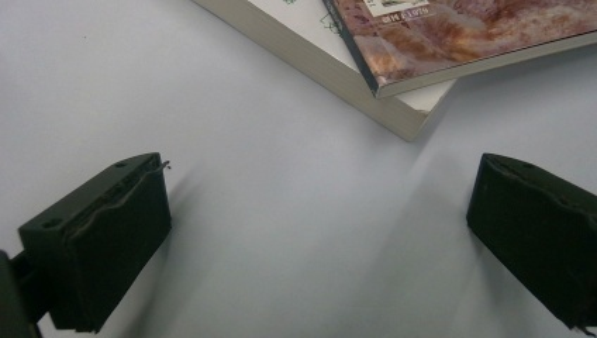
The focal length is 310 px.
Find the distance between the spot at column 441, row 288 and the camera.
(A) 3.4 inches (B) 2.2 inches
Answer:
(A) 3.4 inches
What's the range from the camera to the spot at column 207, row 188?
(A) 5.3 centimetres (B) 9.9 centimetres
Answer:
(B) 9.9 centimetres
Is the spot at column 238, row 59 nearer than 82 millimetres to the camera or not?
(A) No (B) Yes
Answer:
(A) No
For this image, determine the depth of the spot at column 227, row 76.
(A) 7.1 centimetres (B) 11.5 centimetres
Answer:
(B) 11.5 centimetres
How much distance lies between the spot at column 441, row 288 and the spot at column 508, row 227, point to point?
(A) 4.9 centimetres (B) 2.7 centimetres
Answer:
(B) 2.7 centimetres
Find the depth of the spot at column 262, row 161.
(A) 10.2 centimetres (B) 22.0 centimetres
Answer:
(A) 10.2 centimetres
